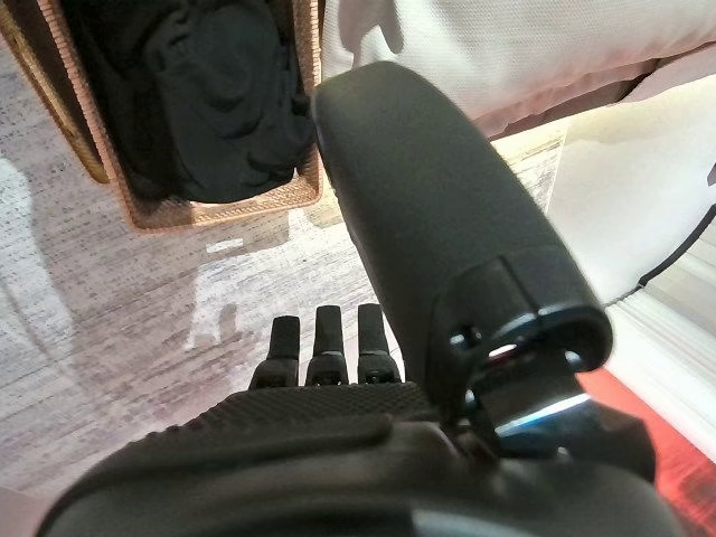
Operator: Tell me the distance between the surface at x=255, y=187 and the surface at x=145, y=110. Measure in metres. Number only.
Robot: 0.182
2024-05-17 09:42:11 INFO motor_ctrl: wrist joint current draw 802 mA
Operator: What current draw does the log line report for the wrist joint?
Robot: The log line reports a current draw of 802 mA.
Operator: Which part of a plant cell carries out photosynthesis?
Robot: The chloroplast
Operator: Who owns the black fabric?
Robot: Can't tell from the photo.
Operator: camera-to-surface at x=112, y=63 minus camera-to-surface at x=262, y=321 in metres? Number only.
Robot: -0.482
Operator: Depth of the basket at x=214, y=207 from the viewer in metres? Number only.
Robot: 0.599
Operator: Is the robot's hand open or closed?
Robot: The hand is open, with its fingers extended.
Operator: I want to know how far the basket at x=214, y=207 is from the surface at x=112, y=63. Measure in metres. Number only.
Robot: 0.242
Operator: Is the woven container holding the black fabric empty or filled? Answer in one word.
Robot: Filled
